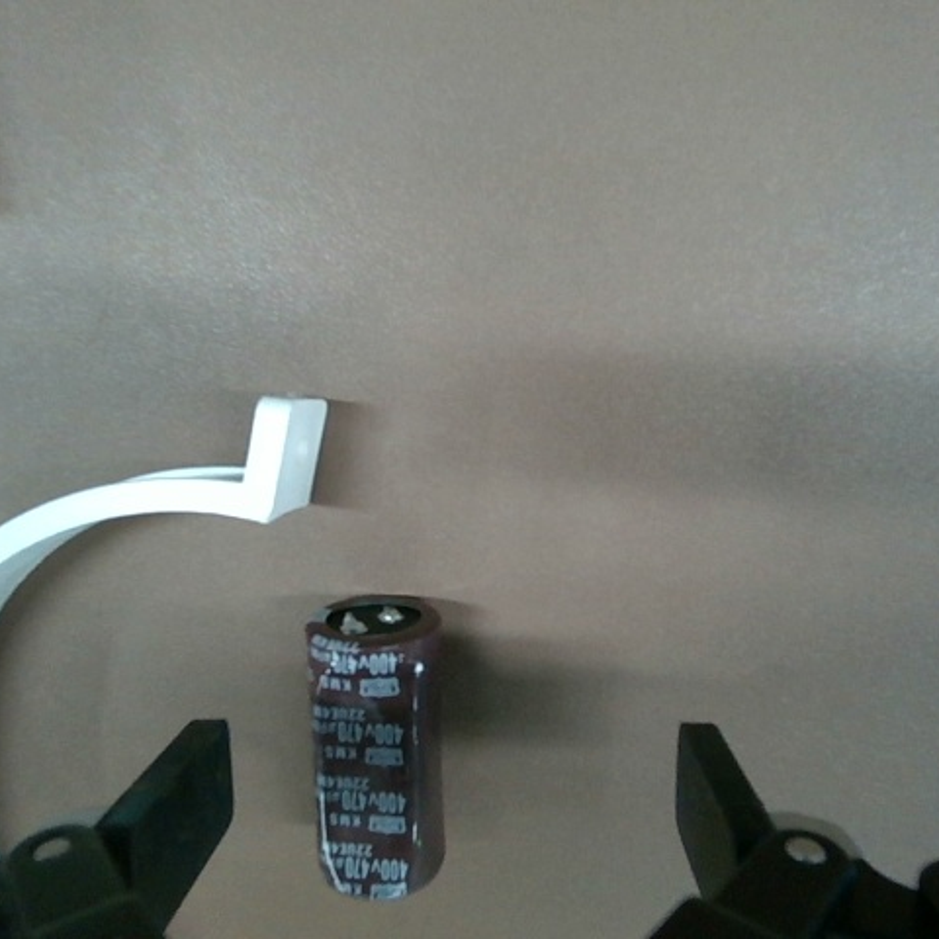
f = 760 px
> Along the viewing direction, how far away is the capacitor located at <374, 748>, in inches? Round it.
about 6 inches
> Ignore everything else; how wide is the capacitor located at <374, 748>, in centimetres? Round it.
about 3 centimetres
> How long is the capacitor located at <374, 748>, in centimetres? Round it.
about 7 centimetres
